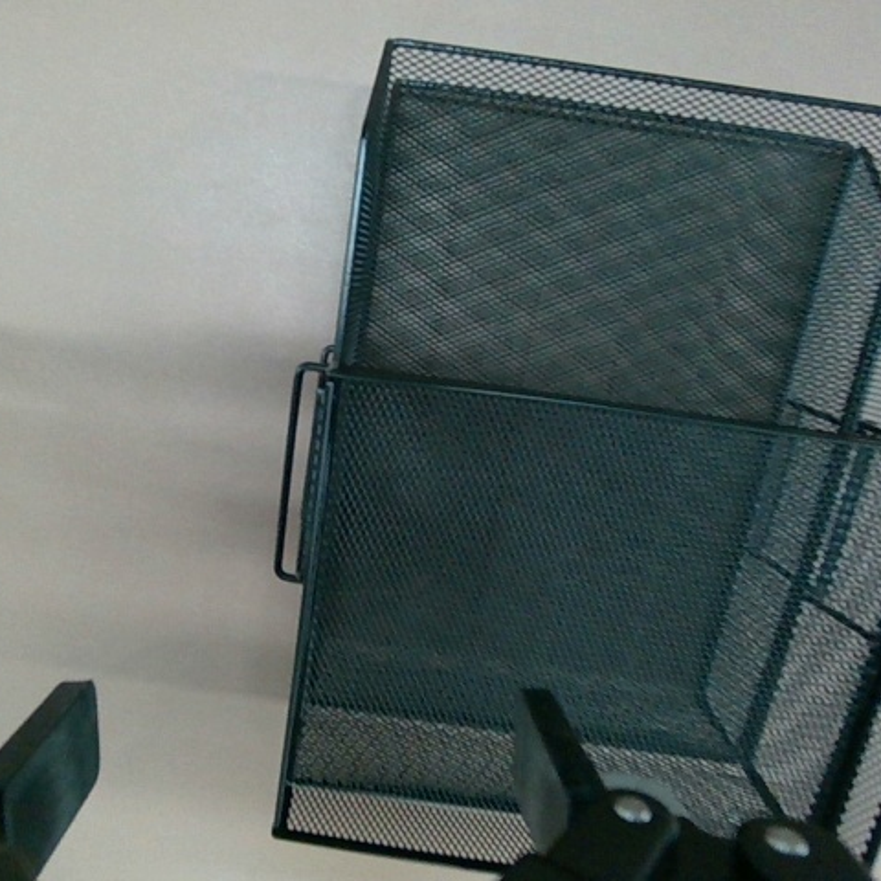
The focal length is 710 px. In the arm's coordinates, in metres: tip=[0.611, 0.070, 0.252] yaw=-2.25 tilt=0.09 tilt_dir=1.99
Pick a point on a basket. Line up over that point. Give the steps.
Basket: pixel (624, 454)
Where the gripper would land: (354, 460)
Error right in the picture ≈ 0.155 m
Error up in the picture ≈ 0.003 m
Picture right, in the arm's axes = (cos(yaw), sin(yaw)) = (cos(-2.25), sin(-2.25)) = (-0.628, -0.778)
Picture up, in the arm's axes = (-sin(yaw), cos(yaw)) = (0.778, -0.628)
Move = error right × picture right + error up × picture up = 0.155 × (-0.628, -0.778) + 0.003 × (0.778, -0.628) = (-0.095, -0.122) m
New position = tip + move = (0.611, 0.070) + (-0.095, -0.122) = (0.516, -0.052) m
Distance to move = √((-0.095)² + (-0.122)²) = 0.155 m
Lined up before moving (within 0.02 m)? 0.155 ≥ 0.02, so no
